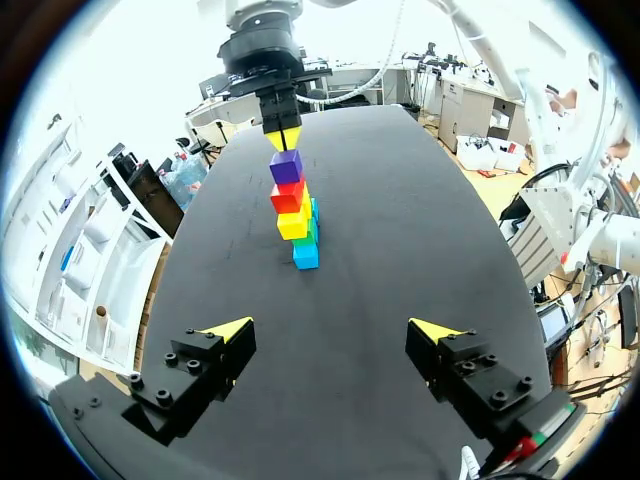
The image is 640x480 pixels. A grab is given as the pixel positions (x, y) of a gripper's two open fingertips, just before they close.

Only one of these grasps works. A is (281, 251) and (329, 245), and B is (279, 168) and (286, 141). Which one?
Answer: B

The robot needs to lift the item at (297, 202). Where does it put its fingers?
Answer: [[263, 178], [313, 187]]

